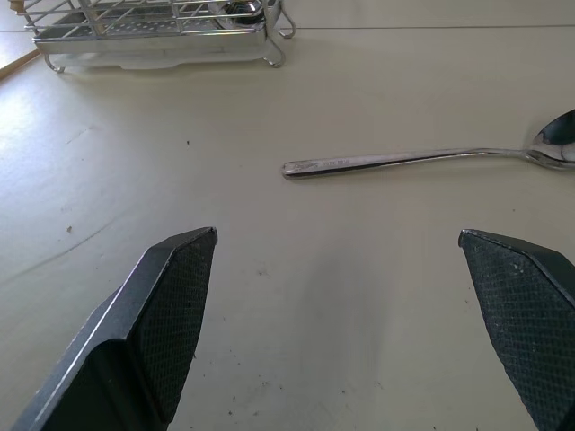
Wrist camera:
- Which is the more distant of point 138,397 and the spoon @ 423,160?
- Looks like the spoon @ 423,160.
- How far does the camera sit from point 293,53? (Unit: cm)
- I'd estimate 28.7 cm.
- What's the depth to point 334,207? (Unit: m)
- I'd say 0.172 m.
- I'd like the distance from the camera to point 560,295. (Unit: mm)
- The depth is 65 mm.
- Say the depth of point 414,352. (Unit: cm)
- 12.3 cm or so.
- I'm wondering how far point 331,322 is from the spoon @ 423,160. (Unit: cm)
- Estimated: 10.4 cm.
